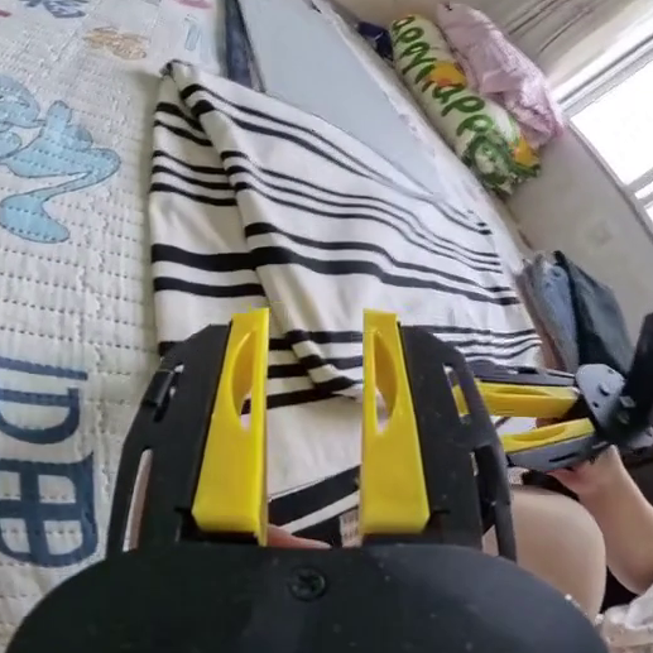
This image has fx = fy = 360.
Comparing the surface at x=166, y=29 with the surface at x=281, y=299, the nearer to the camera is the surface at x=281, y=299.
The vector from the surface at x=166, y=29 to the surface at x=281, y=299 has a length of 47.5 centimeters.
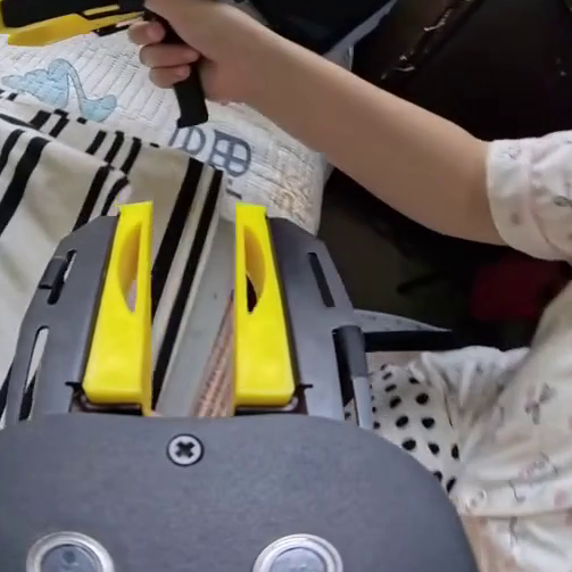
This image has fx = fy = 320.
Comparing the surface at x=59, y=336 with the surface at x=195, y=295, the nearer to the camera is the surface at x=59, y=336.
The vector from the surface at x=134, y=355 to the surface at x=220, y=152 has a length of 34.2 centimeters.
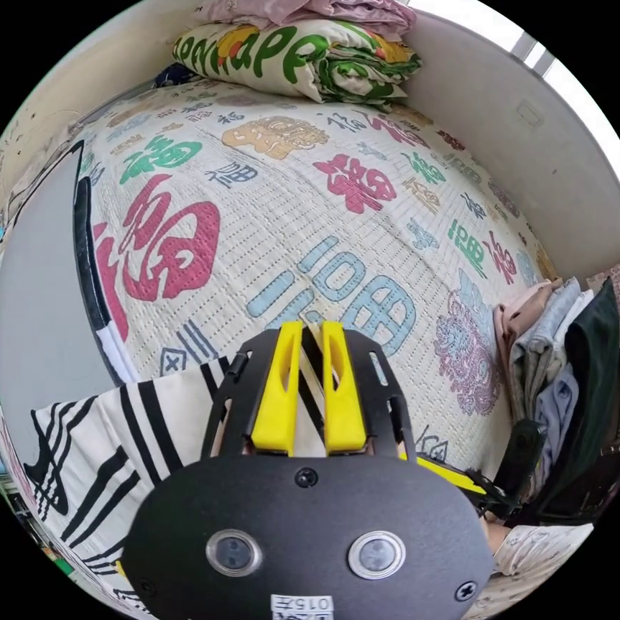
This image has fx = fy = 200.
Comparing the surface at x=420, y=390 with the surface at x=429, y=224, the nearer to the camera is the surface at x=420, y=390.
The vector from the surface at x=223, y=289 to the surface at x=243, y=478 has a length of 21.2 centimeters.
